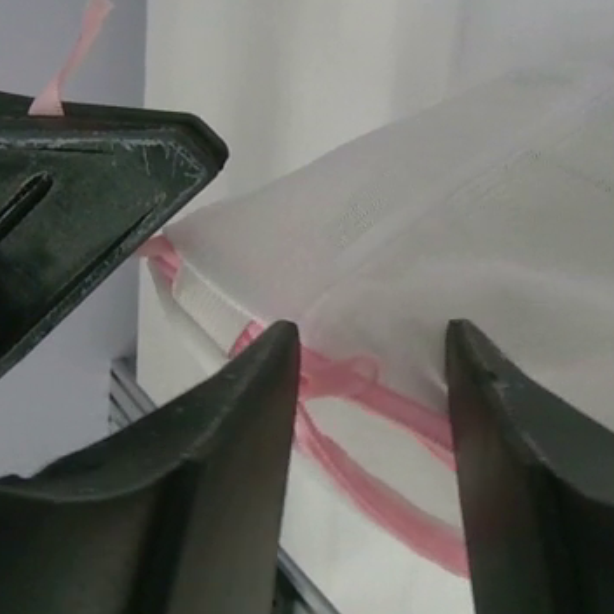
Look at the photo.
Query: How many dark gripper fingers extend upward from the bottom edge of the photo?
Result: Two dark gripper fingers extend upward from the bottom edge.
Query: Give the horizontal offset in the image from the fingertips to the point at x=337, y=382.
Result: That's 0.3 inches left.
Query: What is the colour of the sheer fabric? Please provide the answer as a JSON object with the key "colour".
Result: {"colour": "white"}
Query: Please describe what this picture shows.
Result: The picture shows a sheer white fabric item with pink ribbon-like trim near two dark gripper fingers, with another dark, scuffed object at the left against a pale background.
